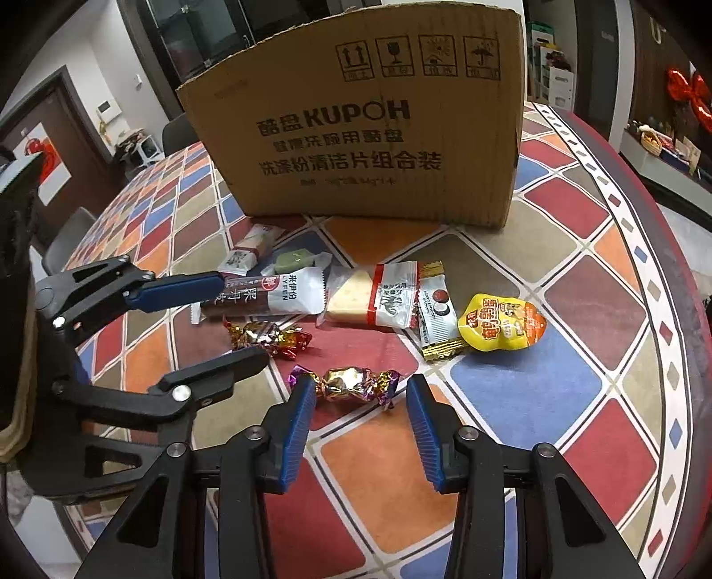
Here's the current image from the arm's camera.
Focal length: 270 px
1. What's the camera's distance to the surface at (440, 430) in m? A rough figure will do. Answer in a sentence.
Looking through the camera, the surface at (440, 430) is about 0.08 metres away.
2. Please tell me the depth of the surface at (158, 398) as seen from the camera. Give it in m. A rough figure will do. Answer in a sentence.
The surface at (158, 398) lies at roughly 0.08 metres from the camera.
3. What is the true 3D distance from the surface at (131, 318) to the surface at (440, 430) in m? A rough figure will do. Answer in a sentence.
A string stretched from the surface at (131, 318) to the surface at (440, 430) would measure 0.30 metres.
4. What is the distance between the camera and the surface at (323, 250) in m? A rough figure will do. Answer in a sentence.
In this image, the depth of the surface at (323, 250) is roughly 0.20 metres.
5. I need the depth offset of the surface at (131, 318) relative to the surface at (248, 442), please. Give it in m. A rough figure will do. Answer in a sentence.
The front-to-back separation from the surface at (248, 442) back to the surface at (131, 318) is 0.15 metres.
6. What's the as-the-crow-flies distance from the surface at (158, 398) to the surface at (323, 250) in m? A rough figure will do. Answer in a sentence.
The actual distance between the surface at (158, 398) and the surface at (323, 250) is close to 0.15 metres.
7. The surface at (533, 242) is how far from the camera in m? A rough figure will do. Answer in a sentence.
The z-distance from the camera to the surface at (533, 242) is 0.16 metres.
